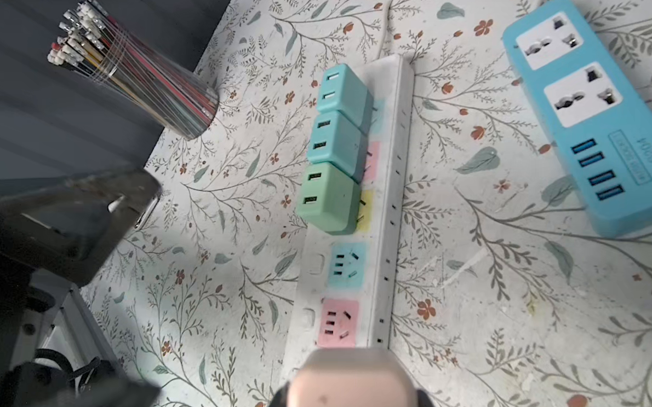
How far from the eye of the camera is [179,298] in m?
0.462

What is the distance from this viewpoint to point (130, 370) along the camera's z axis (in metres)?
0.473

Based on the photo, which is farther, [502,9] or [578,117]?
[502,9]

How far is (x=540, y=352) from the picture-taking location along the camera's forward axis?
0.216m

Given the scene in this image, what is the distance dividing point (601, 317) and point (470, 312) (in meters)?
0.076

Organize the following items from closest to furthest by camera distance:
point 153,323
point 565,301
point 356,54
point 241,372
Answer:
point 565,301 < point 241,372 < point 356,54 < point 153,323

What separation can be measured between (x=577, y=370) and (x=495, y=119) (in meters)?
0.174

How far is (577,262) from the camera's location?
219mm

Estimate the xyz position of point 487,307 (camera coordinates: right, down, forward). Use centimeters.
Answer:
(11.0, 6.6, 24.3)

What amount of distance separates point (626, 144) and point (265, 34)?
487 mm

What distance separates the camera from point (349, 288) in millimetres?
281

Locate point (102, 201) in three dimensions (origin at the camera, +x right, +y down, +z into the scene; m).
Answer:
(-0.098, -0.001, 0.172)

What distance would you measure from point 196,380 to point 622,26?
0.473 m

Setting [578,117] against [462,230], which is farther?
[462,230]

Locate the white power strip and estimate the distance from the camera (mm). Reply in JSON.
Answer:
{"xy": [395, 197], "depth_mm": 299}

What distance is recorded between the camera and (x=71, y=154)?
0.614m

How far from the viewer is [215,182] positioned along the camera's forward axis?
1.641 feet

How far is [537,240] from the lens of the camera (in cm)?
23.7
